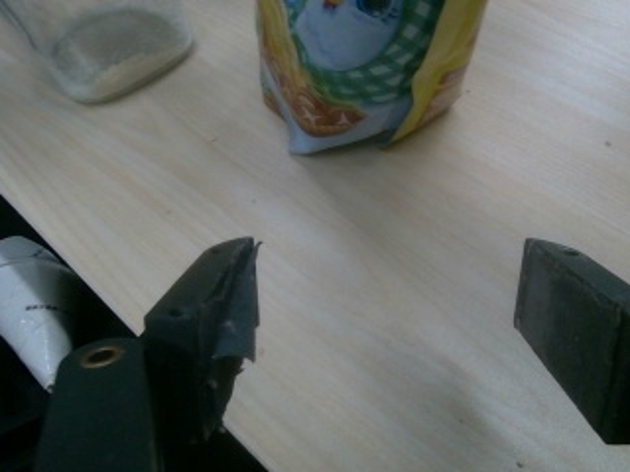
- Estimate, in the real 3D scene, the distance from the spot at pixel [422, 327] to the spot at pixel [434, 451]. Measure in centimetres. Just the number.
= 3.7
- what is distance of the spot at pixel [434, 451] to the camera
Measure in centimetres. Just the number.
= 12.1
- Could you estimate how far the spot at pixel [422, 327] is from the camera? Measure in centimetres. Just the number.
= 14.0
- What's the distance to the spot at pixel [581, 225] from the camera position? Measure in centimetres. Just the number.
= 15.2
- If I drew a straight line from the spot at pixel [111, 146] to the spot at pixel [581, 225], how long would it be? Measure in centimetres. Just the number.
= 19.9
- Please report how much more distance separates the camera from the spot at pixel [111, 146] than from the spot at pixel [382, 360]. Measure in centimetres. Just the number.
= 6.2
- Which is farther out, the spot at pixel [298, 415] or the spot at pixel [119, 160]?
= spot at pixel [119, 160]
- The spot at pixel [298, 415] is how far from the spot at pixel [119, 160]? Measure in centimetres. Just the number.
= 13.4
